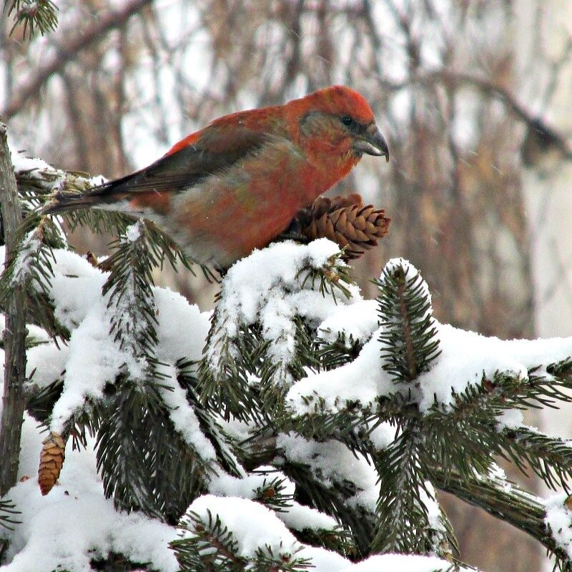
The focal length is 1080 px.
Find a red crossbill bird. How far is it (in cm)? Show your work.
Location: (244, 174)
Edge pixels: (46, 211), (375, 126)
Apparent size = √((375 - 46)² + (211 - 126)²) = 340 px
Actual size ≈ 15.5 cm
Distance = focal length · actual size / apparent size = 1080 · 15.5 / 340 = 49.2 cm
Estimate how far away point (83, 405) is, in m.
0.319
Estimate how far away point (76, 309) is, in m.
0.360
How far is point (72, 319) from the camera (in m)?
0.358
